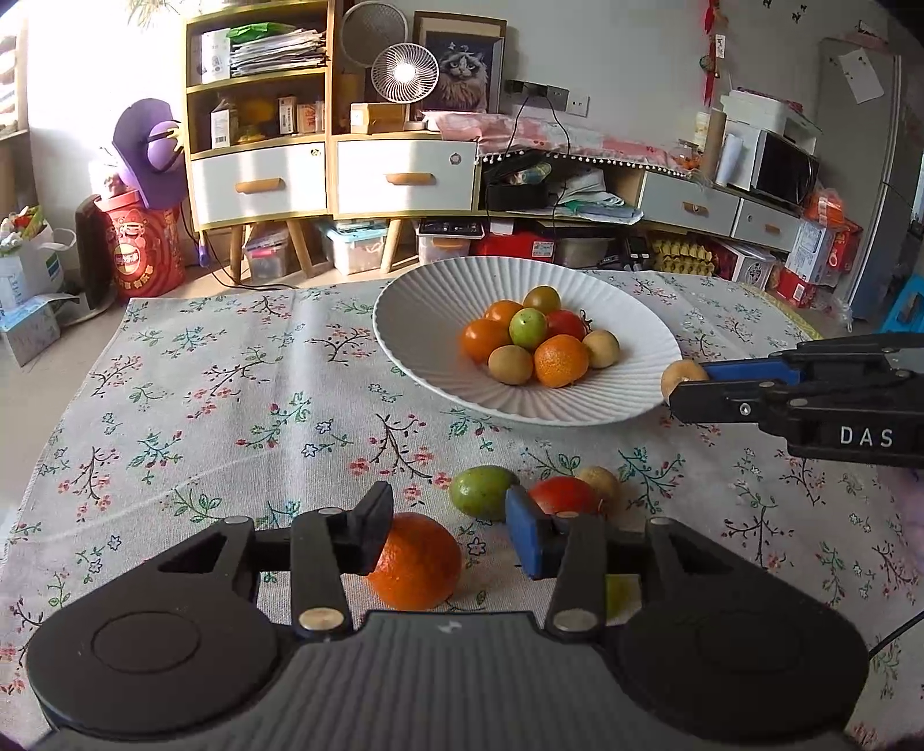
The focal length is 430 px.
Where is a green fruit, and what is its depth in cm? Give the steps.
Location: (479, 489)
Edges: (471, 516), (491, 465)
Apparent size = sqrt((491 - 471)^2 + (516 - 465)^2) = 55 px
Real size: about 2.6 cm
Distance = focal length * real size / apparent size = 430 * 2.6 / 55 = 20.3 cm
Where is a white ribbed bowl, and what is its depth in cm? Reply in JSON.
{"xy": [421, 313], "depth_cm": 29.5}
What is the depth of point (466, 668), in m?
0.050
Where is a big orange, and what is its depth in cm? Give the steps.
Location: (559, 361)
Edges: (534, 370), (587, 349)
Apparent size = sqrt((587 - 534)^2 + (370 - 349)^2) = 57 px
Real size: about 3.6 cm
Distance = focal length * real size / apparent size = 430 * 3.6 / 57 = 27.2 cm
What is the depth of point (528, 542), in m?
0.104
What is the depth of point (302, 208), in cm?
98.7
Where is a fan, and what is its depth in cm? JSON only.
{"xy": [367, 29], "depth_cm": 86.4}
